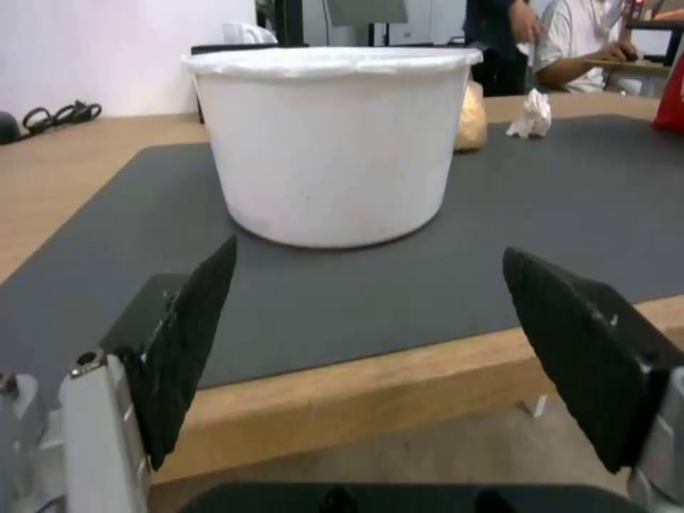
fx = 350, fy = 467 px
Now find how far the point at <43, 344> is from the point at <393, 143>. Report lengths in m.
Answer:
0.212 m
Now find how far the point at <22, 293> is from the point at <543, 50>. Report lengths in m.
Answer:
2.205 m
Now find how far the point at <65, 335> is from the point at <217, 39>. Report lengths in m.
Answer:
0.632 m
